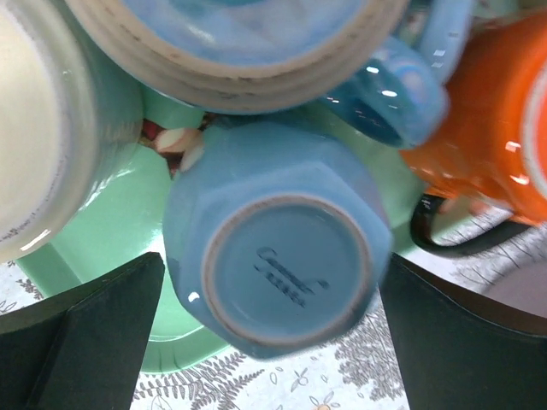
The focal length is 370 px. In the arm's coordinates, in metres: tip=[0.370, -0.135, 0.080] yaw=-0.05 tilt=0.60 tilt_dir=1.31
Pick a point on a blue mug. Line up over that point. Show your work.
Blue mug: at (276, 232)
Spot straight below the gripper: (271, 255)
Error right in the picture ≈ -0.004 m
Error up in the picture ≈ 0.027 m
Picture right, in the arm's axes = (cos(yaw), sin(yaw)) = (cos(-0.05), sin(-0.05)) = (0.999, -0.050)
Picture up, in the arm's axes = (-sin(yaw), cos(yaw)) = (0.050, 0.999)
Move = error right * picture right + error up * picture up = -0.004 * (0.999, -0.050) + 0.027 * (0.050, 0.999) = (-0.003, 0.027) m
Goal = tip + move = (0.370, -0.135) + (-0.003, 0.027) = (0.367, -0.108) m
Distance to move = sqrt((-0.003)^2 + 0.027^2) = 0.027 m
Lined up before moving (within 0.02 m)? 0.027 >= 0.02, so no
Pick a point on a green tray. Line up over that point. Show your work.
Green tray: at (113, 232)
Spot straight below the gripper: (271, 255)
Error right in the picture ≈ -0.080 m
Error up in the picture ≈ -0.012 m (measured in the arm's xy plane; from this camera angle, the point appears above the landing spot)
Picture right, in the arm's axes = (cos(yaw), sin(yaw)) = (cos(-0.05), sin(-0.05)) = (0.999, -0.050)
Picture up, in the arm's axes = (-sin(yaw), cos(yaw)) = (0.050, 0.999)
Move = error right * picture right + error up * picture up = -0.080 * (0.999, -0.050) + (-0.012) * (0.050, 0.999) = (-0.081, -0.008) m
Goal = tip + move = (0.370, -0.135) + (-0.081, -0.008) = (0.289, -0.143) m
Distance to move = sqrt((-0.081)^2 + (-0.008)^2) = 0.081 m
Lined up before moving (within 0.02 m)? 0.081 >= 0.02, so no
